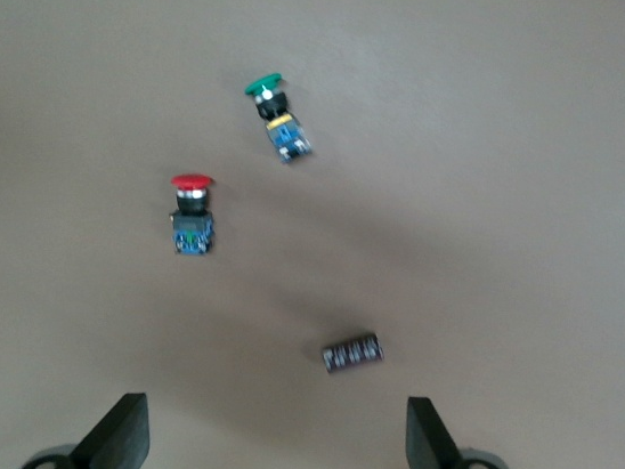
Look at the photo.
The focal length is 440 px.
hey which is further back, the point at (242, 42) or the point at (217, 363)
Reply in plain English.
The point at (217, 363) is deeper.
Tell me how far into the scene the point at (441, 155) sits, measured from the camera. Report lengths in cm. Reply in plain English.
About 43.7 cm.
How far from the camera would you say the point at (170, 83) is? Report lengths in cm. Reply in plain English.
It's 44.0 cm away.
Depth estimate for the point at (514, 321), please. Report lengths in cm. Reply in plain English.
Its depth is about 47.0 cm.
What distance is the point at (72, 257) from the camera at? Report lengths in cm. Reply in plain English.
Estimated at 49.2 cm.
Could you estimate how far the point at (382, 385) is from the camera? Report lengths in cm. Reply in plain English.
Around 49.9 cm.
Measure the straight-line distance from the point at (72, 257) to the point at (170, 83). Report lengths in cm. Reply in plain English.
Best guess: 22.3 cm.
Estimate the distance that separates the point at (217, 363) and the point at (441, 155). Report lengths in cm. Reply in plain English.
Close to 33.7 cm.
